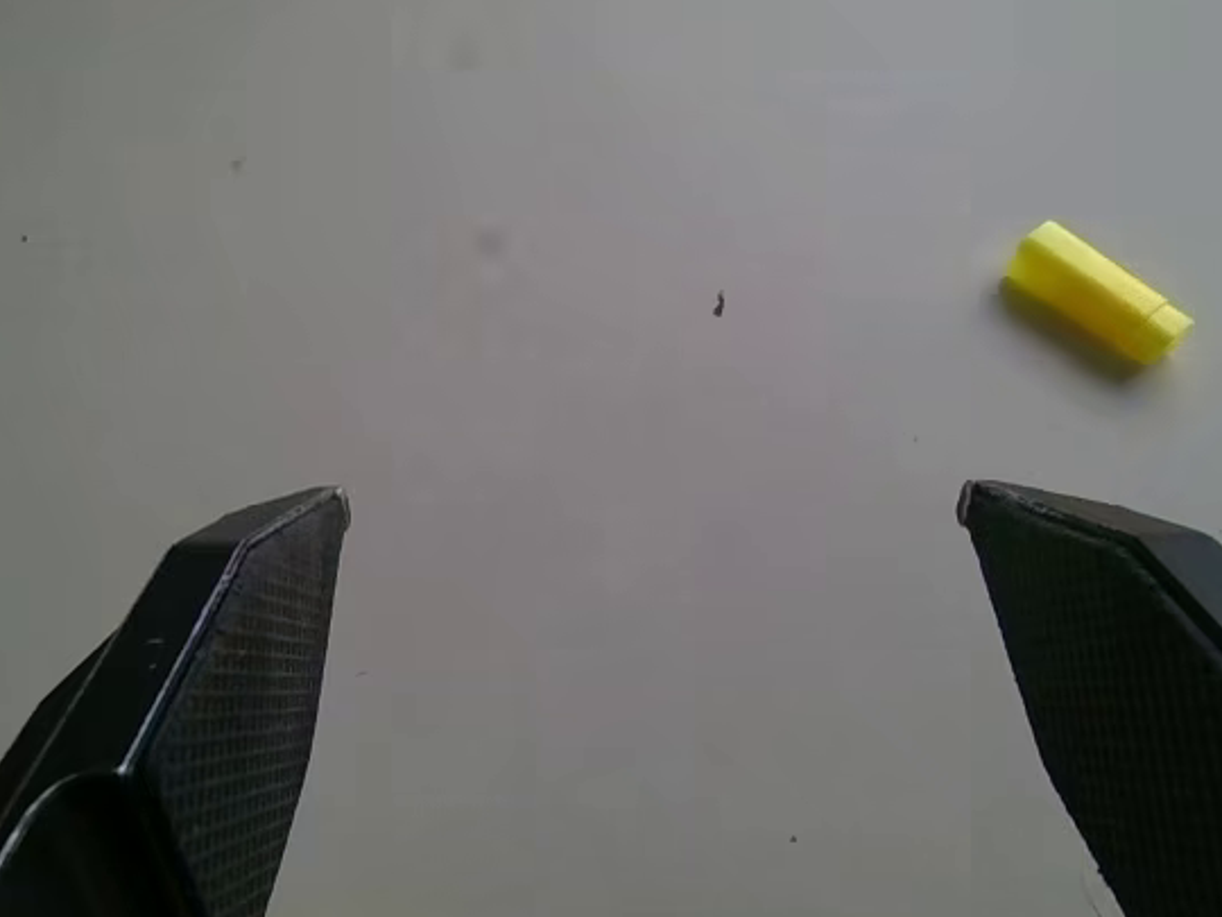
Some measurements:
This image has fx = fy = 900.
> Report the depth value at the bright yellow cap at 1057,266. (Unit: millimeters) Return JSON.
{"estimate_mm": 174}
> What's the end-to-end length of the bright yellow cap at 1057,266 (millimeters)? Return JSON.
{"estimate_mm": 33}
